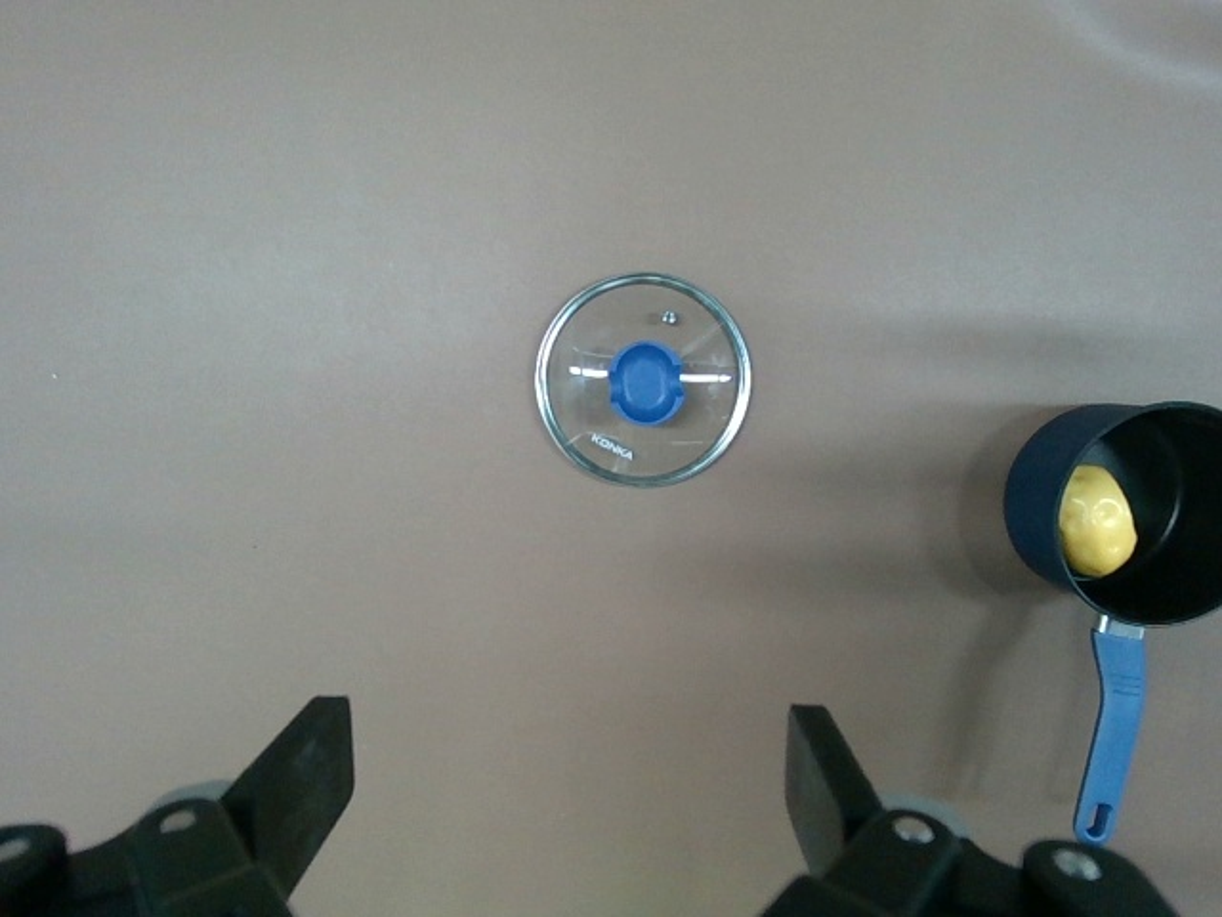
Side to side, the width of the lid near (642, 371) is about 17 centimetres.
